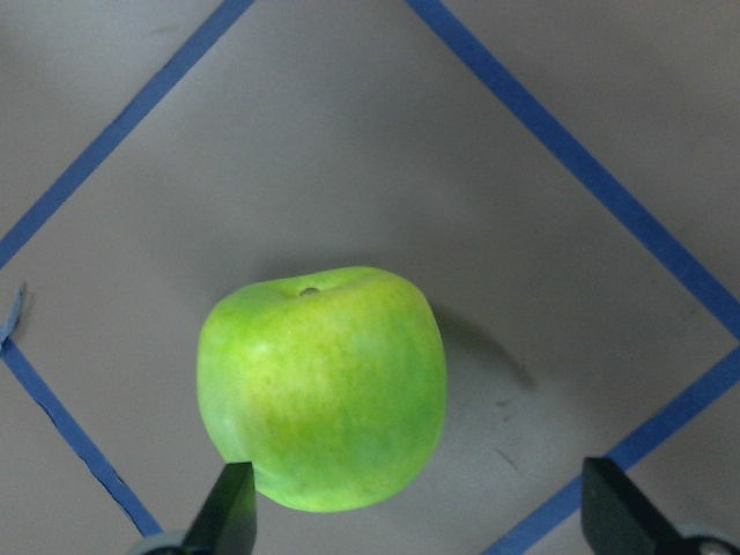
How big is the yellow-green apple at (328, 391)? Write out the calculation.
Physical size ≈ 7.7 cm
Edge pixels: (200, 413), (446, 372)
Apparent size = √((446 − 200)² + (413 − 372)²) = 249 px
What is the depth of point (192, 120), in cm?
22.5
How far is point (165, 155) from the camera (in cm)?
22.7
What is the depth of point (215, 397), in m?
0.154
